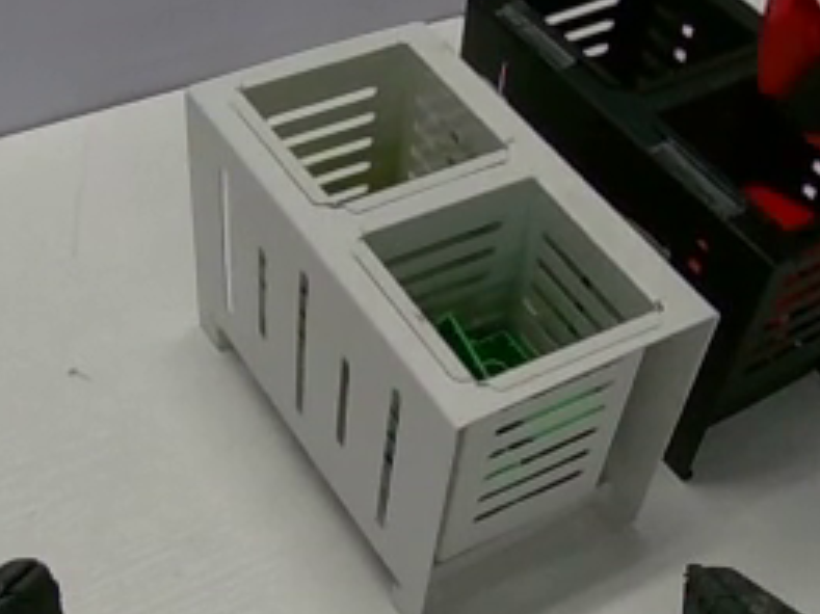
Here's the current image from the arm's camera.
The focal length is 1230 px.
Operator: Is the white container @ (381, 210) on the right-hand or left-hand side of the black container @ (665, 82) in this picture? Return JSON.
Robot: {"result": "left"}
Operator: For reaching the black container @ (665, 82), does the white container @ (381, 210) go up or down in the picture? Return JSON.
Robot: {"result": "up"}
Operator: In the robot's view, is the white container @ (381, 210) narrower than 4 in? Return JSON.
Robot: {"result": false}
